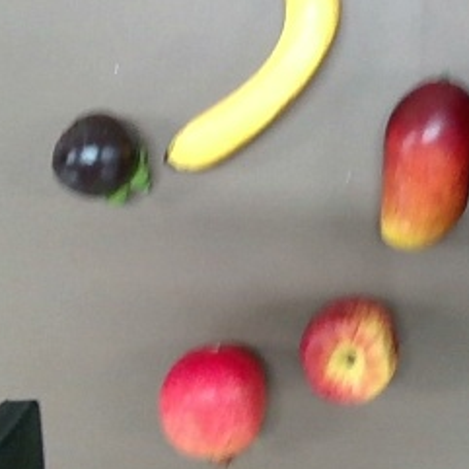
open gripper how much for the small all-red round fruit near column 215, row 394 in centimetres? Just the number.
7.4
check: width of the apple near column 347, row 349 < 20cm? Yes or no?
Yes.
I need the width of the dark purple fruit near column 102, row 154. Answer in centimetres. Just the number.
6.8
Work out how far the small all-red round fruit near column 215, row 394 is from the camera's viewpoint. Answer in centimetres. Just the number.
52.1
